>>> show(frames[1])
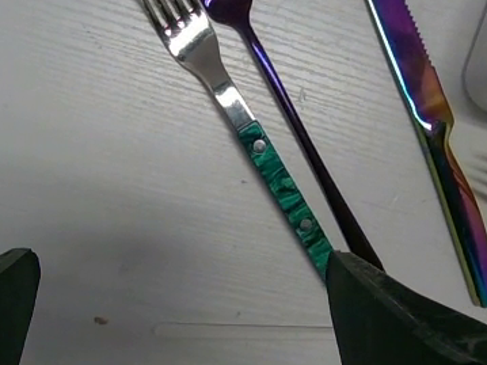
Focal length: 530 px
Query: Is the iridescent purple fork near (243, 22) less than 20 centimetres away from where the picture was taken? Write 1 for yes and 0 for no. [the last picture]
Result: 0
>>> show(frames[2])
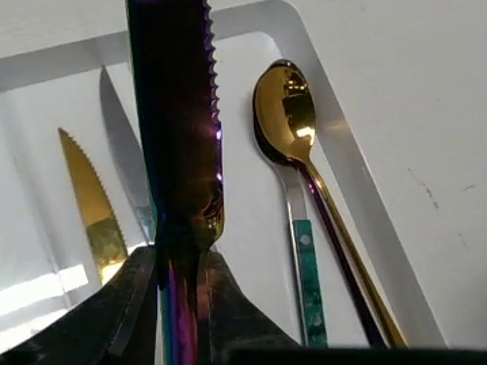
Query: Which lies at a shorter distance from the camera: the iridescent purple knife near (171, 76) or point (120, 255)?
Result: The iridescent purple knife near (171, 76).
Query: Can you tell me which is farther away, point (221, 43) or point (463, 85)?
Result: Point (463, 85).
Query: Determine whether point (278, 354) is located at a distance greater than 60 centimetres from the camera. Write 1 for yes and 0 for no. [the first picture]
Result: 0
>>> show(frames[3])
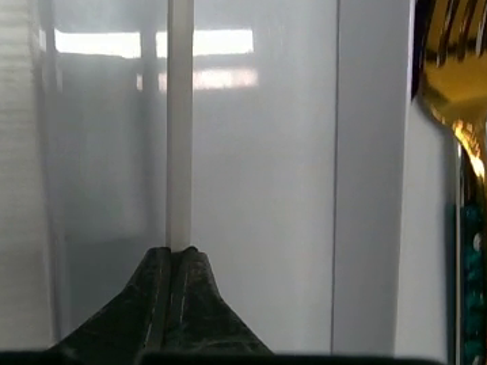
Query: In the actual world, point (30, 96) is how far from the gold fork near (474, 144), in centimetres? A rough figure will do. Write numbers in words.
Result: Fourteen centimetres.
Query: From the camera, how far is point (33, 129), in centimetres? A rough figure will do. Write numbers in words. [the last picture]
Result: Fifteen centimetres.
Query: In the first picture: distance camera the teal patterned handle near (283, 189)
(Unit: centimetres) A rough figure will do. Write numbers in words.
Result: Twenty-seven centimetres.
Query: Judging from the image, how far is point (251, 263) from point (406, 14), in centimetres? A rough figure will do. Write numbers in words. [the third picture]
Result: Nine centimetres.
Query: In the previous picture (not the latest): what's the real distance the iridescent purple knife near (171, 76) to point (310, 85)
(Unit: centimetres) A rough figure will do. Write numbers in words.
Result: Twenty-three centimetres.
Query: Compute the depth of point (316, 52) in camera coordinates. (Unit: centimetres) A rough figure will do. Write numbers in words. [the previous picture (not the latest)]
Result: Thirty-three centimetres.
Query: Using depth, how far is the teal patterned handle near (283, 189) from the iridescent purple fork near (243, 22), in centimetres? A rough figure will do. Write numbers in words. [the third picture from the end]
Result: Eight centimetres.
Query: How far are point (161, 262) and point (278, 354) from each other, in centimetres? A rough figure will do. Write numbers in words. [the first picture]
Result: Eight centimetres.
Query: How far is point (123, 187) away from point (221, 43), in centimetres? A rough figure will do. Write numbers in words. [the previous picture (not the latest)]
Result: Twelve centimetres.
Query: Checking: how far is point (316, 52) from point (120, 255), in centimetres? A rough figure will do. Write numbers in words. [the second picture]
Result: Seventeen centimetres.
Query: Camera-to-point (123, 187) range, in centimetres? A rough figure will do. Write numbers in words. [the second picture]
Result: Thirty centimetres.
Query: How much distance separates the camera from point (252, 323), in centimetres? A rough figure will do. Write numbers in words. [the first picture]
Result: Twenty-eight centimetres.
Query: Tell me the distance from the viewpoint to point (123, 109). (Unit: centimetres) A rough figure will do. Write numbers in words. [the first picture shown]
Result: Twenty-six centimetres.
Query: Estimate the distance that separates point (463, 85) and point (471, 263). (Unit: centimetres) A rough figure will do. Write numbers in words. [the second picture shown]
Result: Thirteen centimetres.
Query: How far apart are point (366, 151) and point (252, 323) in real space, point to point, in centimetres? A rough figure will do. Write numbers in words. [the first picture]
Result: Eleven centimetres.
